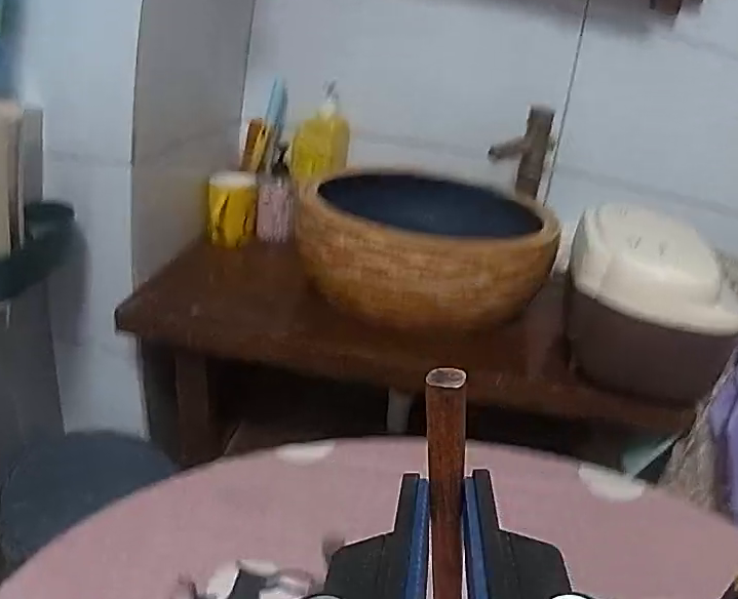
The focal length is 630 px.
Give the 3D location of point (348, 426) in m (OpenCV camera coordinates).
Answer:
(-0.035, 0.207, 1.019)

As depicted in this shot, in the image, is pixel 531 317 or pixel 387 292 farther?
pixel 531 317

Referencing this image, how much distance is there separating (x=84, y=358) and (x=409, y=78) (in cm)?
73.9

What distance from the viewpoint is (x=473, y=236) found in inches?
39.51

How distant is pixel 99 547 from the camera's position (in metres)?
0.450

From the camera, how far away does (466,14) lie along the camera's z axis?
1.033m

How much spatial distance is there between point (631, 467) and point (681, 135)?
632 mm

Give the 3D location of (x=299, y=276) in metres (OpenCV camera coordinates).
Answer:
(-0.109, -0.036, 0.980)

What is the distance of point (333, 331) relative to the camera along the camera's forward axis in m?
0.833

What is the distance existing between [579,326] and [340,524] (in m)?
0.409

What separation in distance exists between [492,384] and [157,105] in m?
0.606

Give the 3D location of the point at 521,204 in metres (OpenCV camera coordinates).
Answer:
(0.242, -0.154, 0.981)

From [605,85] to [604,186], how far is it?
0.192 meters

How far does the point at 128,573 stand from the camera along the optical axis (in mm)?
432

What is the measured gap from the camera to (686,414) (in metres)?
0.742

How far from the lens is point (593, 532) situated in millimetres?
524

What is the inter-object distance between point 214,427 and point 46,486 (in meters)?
0.286

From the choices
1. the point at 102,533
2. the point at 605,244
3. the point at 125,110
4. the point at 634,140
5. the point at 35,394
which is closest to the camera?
the point at 102,533

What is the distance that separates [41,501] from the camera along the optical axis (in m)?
0.810

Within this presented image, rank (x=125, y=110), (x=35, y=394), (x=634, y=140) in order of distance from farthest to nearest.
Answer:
(x=634, y=140), (x=35, y=394), (x=125, y=110)

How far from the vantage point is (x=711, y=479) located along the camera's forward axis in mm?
743

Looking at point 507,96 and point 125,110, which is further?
point 507,96

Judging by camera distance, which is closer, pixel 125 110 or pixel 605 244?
pixel 605 244
